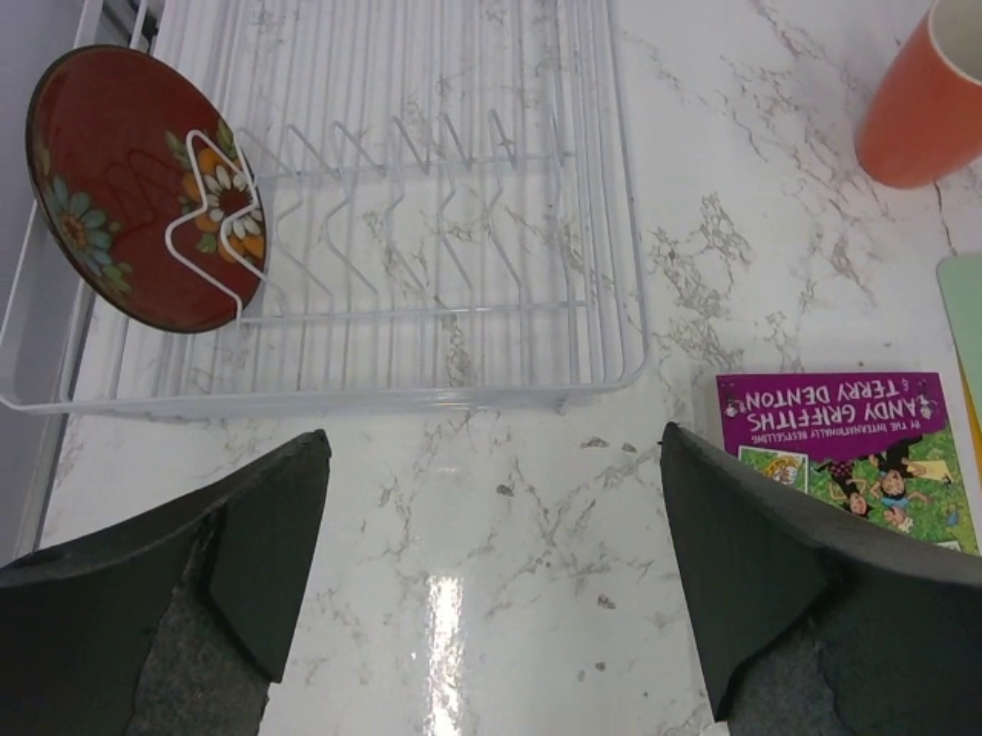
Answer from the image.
Question: Relative to the camera, where is the orange cup? Axes are x right, y down, z forward; units are centimetres.
Answer: (24.9, -14.2, 35.0)

Question: With the camera at the origin and axes x right, y down, z forward, what are the coordinates of the purple book in centimetres?
Answer: (20.2, 4.0, 33.3)

